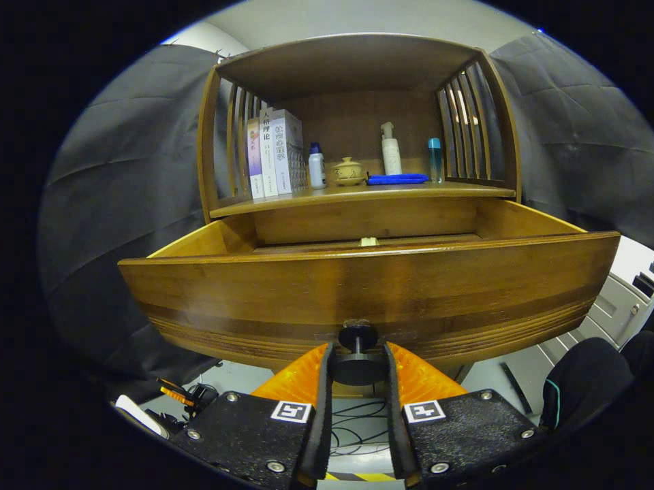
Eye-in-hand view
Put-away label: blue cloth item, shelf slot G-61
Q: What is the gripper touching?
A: the dark drawer knob
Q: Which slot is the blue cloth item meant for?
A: slot G-61
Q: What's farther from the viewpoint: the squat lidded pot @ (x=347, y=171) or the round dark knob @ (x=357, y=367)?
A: The squat lidded pot.
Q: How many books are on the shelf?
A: three
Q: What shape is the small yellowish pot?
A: It is squat and rounded, with a lid.
